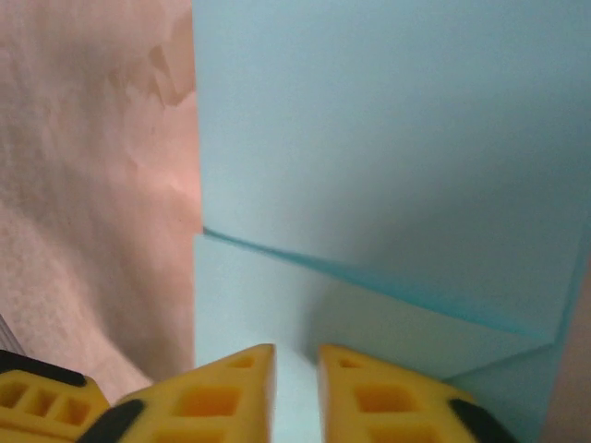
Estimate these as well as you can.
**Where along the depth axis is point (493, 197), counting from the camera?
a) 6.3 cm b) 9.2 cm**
a) 6.3 cm

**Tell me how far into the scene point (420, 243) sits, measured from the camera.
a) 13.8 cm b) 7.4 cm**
b) 7.4 cm

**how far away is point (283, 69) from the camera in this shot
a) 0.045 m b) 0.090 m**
b) 0.090 m

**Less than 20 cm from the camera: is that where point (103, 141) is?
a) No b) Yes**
b) Yes

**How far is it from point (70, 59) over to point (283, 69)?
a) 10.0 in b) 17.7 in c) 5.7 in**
c) 5.7 in

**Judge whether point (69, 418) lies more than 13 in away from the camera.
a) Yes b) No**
b) No

